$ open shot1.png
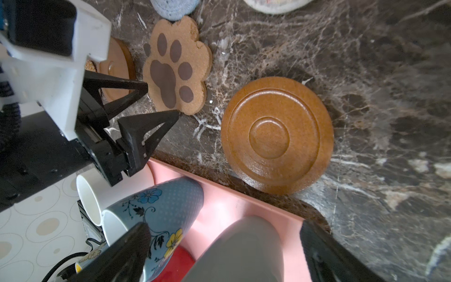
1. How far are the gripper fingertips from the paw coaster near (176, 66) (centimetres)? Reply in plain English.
I estimate 18.7cm.
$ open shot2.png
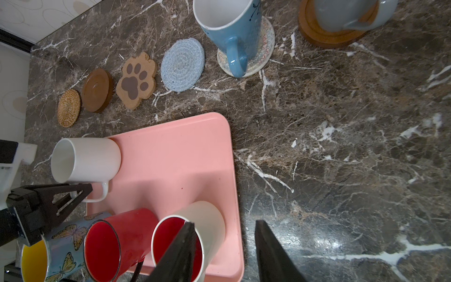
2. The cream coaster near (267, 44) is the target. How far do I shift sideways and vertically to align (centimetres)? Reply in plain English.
I'd say 7.4cm right and 10.3cm up.
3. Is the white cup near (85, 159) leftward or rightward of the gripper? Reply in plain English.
Left, no doubt.
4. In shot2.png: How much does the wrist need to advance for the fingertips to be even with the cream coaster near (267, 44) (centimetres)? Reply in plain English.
24.3cm or so.
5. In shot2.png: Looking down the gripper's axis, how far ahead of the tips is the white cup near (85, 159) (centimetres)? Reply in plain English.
19.4cm in the pointing direction.
